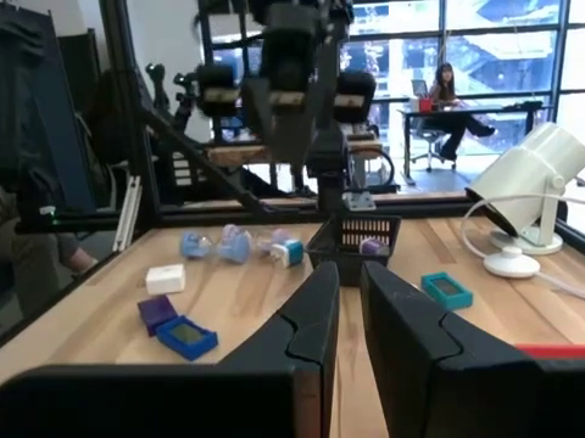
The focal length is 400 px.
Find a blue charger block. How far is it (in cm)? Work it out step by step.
Pixel: (440, 286)
Opposite edges: (426, 274), (466, 307)
Apparent size = sqrt((466 - 426)^2 + (307 - 274)^2) = 52 px
True size: about 6.3 cm
Distance = focal length * true size / apparent size = 400 * 6.3 / 52 = 48.5 cm
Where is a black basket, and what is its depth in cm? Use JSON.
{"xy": [346, 237], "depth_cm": 65.0}
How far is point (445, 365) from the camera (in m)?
0.06
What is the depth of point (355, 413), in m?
0.32
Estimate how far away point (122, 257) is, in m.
0.65
